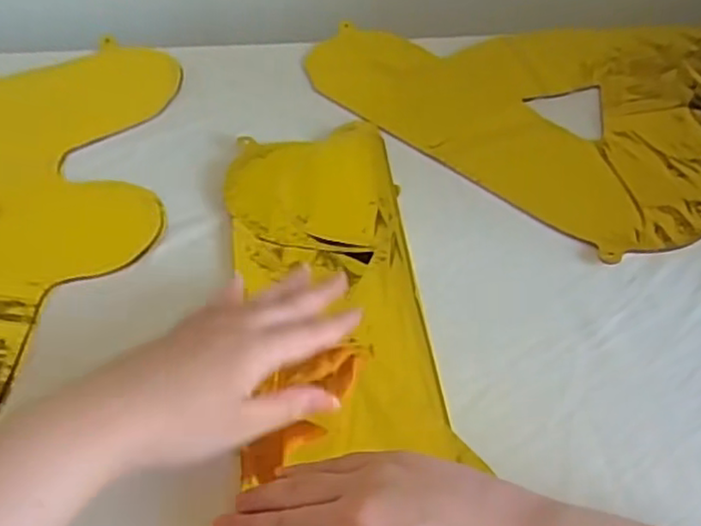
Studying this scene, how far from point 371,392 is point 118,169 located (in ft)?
0.914

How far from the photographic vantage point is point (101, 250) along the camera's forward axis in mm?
501

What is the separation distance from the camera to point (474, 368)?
1.370ft

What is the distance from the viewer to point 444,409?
399 millimetres

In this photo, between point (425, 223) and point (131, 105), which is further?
point (131, 105)

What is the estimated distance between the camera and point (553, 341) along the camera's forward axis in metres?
0.430

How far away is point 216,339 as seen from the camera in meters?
0.378

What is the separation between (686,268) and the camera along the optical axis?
0.465 meters

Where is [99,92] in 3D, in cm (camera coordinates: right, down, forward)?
(-20.5, -13.9, 61.1)

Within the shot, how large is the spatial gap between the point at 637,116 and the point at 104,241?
43.7cm

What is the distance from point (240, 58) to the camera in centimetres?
64.1

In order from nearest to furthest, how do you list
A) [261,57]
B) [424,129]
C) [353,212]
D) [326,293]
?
[326,293], [353,212], [424,129], [261,57]

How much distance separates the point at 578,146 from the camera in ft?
1.805

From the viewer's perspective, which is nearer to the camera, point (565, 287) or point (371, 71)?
point (565, 287)

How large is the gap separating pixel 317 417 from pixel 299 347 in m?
0.060

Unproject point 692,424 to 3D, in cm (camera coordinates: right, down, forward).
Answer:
(20.4, 9.6, 38.8)

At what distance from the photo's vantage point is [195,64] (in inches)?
25.07

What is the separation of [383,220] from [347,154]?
7.6 centimetres

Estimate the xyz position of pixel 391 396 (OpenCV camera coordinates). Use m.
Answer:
(0.025, 0.080, 0.404)

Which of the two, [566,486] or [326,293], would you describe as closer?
[566,486]

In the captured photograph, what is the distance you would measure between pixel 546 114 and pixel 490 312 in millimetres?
222

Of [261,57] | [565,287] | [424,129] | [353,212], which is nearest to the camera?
[565,287]

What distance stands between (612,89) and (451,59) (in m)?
0.145
